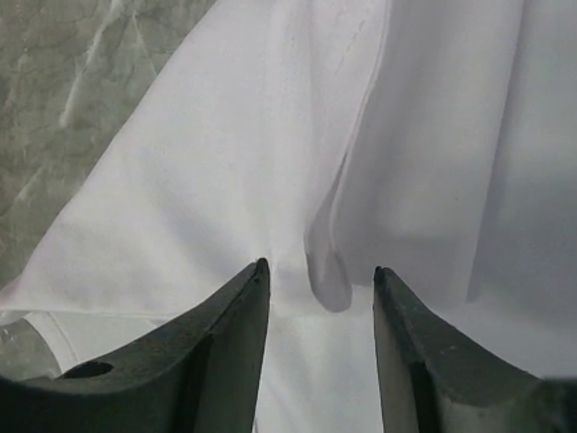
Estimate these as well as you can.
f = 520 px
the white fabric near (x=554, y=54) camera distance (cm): 14.2
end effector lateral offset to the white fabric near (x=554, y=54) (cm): 6.4 right
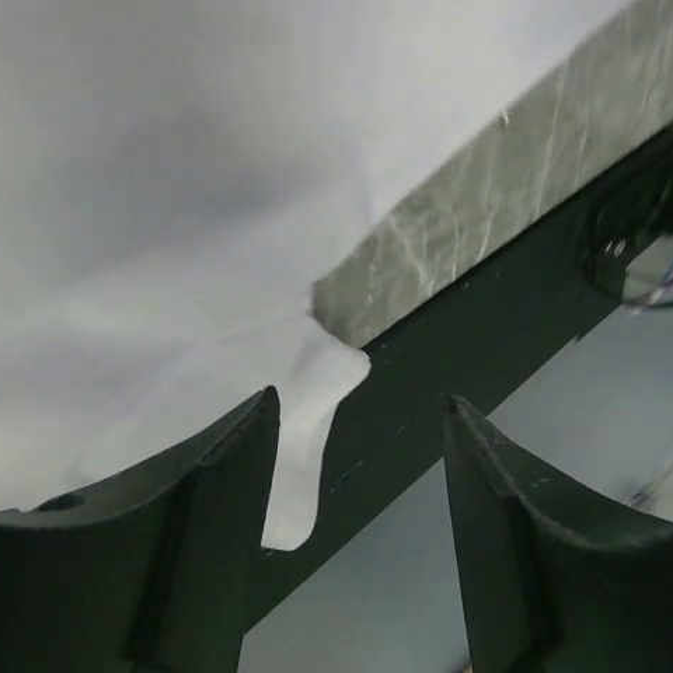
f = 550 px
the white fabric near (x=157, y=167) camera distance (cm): 19.2
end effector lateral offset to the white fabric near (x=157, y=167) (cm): 7.4 left
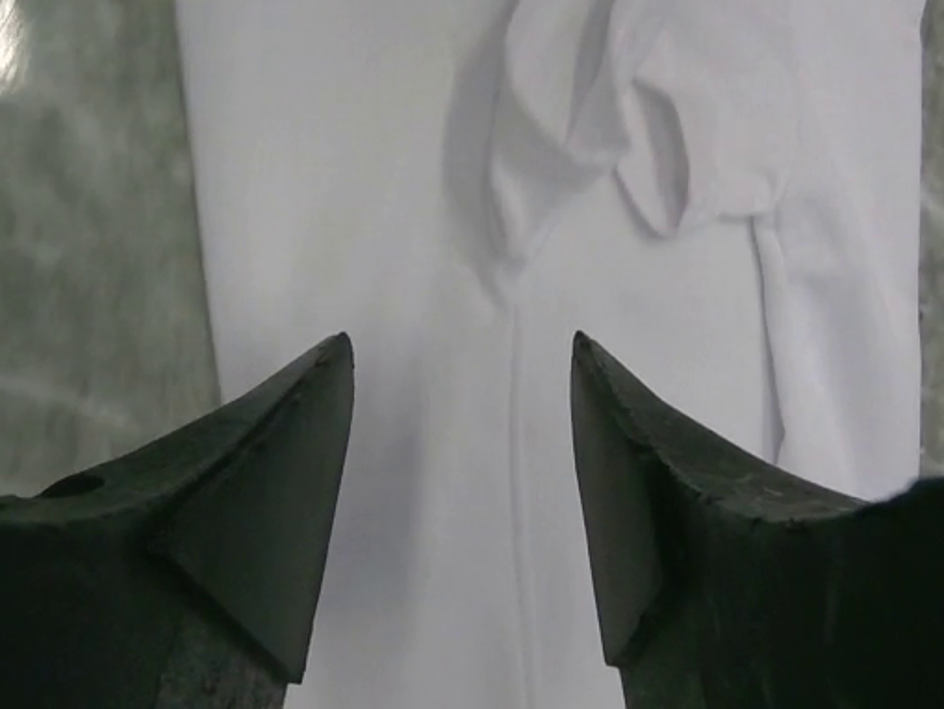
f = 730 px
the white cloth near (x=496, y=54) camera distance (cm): 22.4
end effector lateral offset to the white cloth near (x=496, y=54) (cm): 0.8 right
